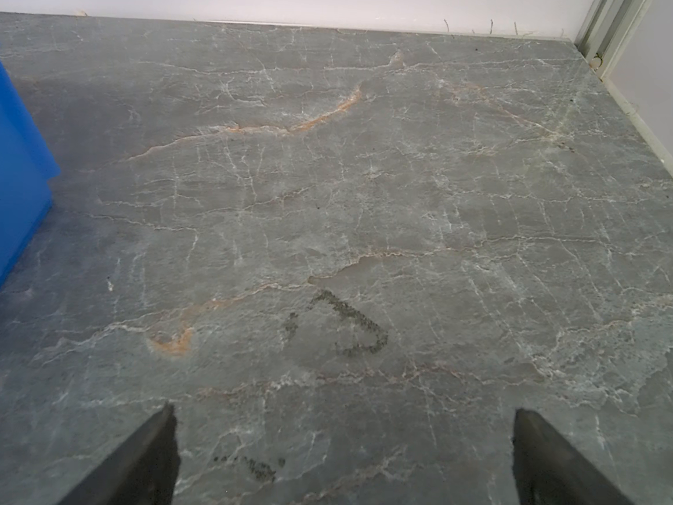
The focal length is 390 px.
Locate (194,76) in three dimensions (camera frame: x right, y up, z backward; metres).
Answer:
(-0.116, 0.135, -0.310)

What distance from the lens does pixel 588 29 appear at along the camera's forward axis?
39.1 cm

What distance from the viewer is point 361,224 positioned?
0.751 ft

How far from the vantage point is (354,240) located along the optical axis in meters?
0.223

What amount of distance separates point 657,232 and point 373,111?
0.199 metres

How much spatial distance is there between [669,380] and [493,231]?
102 mm

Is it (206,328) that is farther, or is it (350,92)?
(350,92)

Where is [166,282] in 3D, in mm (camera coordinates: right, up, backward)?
(-87, -13, -204)

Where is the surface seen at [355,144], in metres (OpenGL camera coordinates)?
(0.014, 0.072, -0.270)

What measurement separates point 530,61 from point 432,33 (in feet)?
0.312

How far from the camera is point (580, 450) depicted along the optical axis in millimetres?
168

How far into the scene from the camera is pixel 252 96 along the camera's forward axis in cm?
29.7

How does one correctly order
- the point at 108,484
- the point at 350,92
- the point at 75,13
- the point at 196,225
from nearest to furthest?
the point at 108,484
the point at 196,225
the point at 350,92
the point at 75,13

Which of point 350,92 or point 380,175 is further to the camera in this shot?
point 350,92

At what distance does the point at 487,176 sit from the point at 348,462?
0.182 meters

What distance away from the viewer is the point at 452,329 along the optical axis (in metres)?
0.195

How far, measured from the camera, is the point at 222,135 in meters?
0.270

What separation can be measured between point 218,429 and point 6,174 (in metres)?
0.152

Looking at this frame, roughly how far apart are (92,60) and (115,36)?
0.040 meters

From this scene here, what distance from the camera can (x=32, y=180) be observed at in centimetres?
20.8

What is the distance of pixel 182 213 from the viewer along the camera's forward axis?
23.0 centimetres

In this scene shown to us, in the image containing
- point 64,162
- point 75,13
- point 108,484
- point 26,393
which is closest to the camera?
point 108,484

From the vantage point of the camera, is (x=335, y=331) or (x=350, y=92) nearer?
(x=335, y=331)
